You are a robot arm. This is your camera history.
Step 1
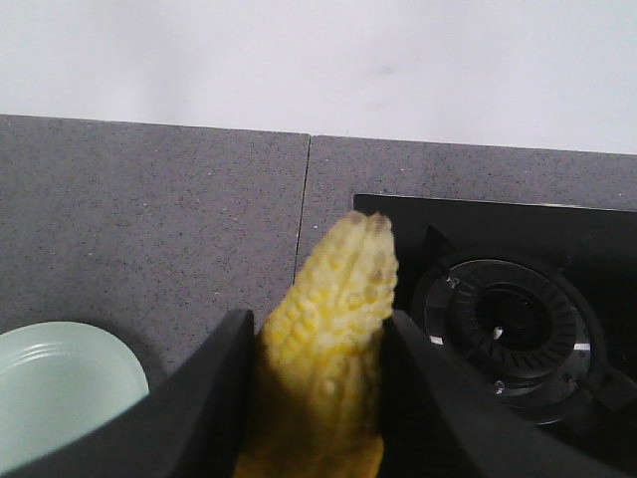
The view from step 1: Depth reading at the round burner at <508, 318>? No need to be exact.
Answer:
Roughly 45 cm.
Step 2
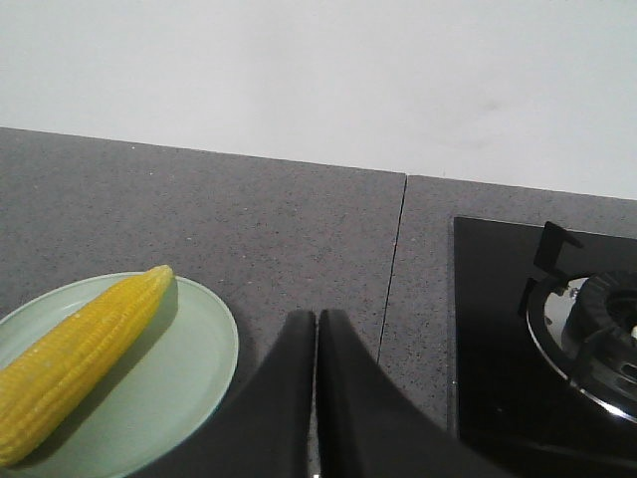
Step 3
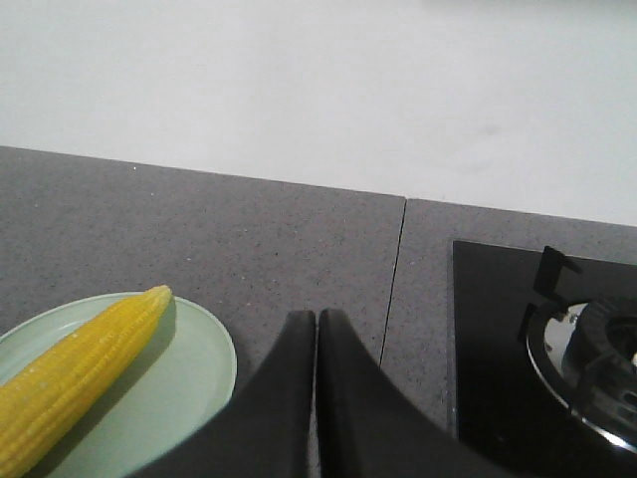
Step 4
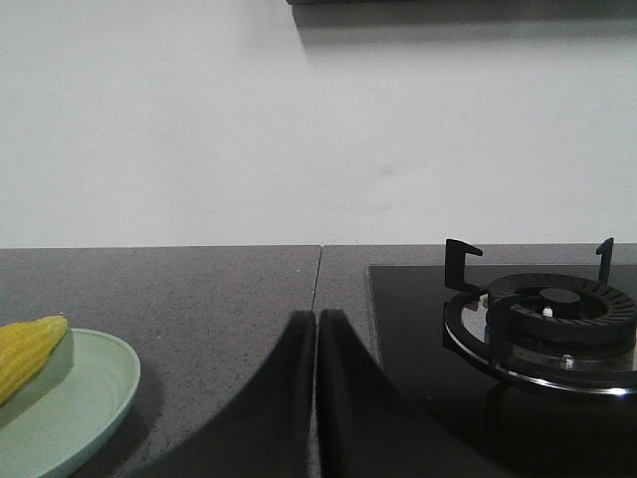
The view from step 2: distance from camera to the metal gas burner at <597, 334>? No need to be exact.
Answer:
The depth is 33 cm.
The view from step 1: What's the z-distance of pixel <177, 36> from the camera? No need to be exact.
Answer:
Close to 56 cm.
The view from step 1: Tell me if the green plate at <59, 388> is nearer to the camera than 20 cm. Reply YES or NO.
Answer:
NO
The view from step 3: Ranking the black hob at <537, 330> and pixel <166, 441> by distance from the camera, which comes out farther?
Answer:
The black hob at <537, 330>, it's more distant.
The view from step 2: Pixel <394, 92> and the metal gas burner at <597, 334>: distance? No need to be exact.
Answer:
About 38 cm, straight-line.
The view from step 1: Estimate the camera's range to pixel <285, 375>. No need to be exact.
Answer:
Maybe 10 cm.
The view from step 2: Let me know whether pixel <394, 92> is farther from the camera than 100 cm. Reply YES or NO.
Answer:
NO
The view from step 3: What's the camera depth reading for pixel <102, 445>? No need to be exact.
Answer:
Maybe 33 cm.
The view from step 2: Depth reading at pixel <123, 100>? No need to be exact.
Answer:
I'd estimate 71 cm.
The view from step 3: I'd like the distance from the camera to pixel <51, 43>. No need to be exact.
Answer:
I'd say 68 cm.
